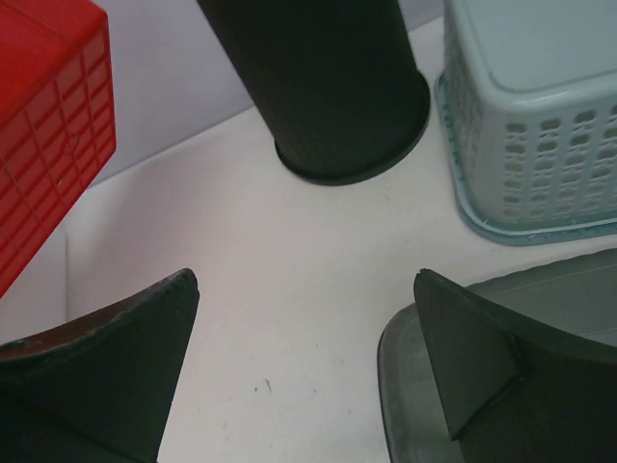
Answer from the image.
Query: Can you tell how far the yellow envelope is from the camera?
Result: I can't spot any yellow envelope.
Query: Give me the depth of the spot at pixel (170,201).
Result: About 63.5 cm
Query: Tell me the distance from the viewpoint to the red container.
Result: About 33.8 cm
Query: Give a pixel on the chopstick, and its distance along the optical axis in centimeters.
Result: The camera can't see the chopstick from here.
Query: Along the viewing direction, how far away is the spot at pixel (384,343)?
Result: About 34.0 cm
